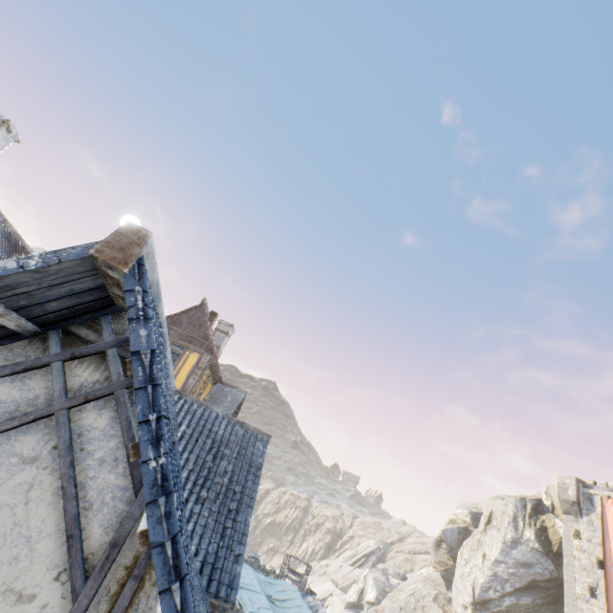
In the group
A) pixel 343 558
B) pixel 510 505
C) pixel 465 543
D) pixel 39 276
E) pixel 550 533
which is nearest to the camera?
pixel 39 276

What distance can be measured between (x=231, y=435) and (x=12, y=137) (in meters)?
13.9

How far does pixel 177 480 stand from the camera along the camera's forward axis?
1.99 m

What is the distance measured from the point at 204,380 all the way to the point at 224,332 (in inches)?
279

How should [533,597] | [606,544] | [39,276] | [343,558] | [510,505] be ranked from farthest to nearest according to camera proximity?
[343,558] → [510,505] → [533,597] → [606,544] → [39,276]

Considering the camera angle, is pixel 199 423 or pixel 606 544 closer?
pixel 199 423

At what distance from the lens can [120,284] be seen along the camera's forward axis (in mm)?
2057

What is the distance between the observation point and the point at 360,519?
231ft

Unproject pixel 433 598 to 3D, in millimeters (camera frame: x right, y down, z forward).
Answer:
(13845, 31818, 33438)

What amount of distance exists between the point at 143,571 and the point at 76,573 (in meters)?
0.38

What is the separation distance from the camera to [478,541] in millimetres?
31594

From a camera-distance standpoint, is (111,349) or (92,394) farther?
(111,349)

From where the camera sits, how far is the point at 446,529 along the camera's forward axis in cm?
3650

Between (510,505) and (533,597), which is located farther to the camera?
(510,505)

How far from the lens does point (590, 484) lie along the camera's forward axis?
81.5ft

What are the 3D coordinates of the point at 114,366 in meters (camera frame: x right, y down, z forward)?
(-1.48, 0.46, 2.37)

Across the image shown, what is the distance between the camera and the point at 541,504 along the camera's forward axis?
3055 cm

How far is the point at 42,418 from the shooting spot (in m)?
2.12

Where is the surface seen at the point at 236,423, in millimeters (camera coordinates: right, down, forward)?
(-2031, 3385, 8844)

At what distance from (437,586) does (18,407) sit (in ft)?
160

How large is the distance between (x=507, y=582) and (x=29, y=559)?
126 ft

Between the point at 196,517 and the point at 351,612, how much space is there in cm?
4372

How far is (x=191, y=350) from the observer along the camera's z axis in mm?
18484
